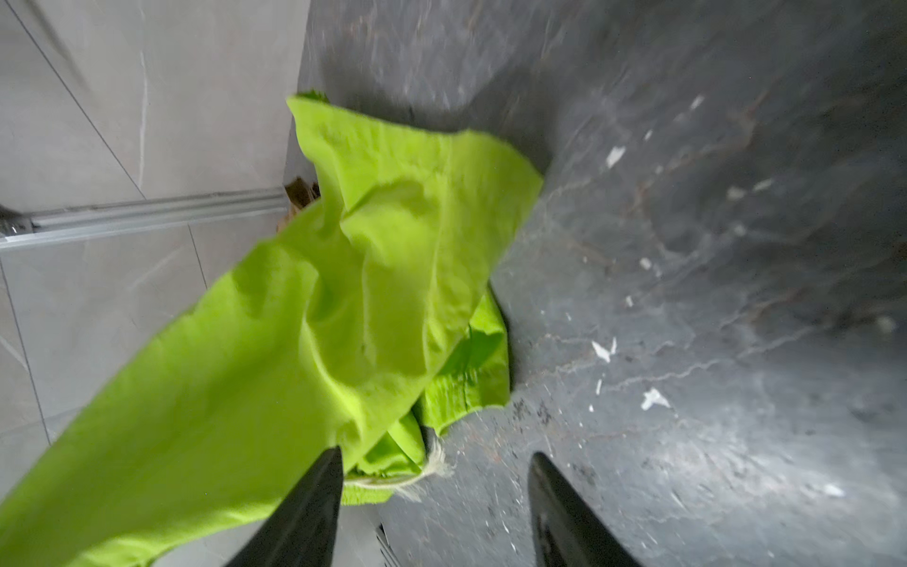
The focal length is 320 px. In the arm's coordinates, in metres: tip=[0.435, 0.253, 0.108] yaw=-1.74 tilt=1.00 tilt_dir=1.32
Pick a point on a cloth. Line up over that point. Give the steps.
Cloth: at (152, 481)
Going straight down, the gripper lands at: (604, 358)
Error right in the image ≈ -0.152 m
Error up in the image ≈ -0.097 m
Image right, in the arm's axes = (cos(yaw), sin(yaw)) = (cos(-1.74), sin(-1.74)) = (-0.168, -0.986)
Image up, in the arm's axes = (-sin(yaw), cos(yaw)) = (0.986, -0.168)
Move = error right × image right + error up × image up = -0.152 × (-0.168, -0.986) + (-0.097) × (0.986, -0.168) = (-0.070, 0.166) m
New position = tip + move = (0.435, 0.253) + (-0.070, 0.166) = (0.365, 0.419) m
Length of the move = √((-0.070)² + 0.166²) = 0.180 m
Lined up to begin with (within 0.02 m)? 0.180 ≥ 0.02, so no
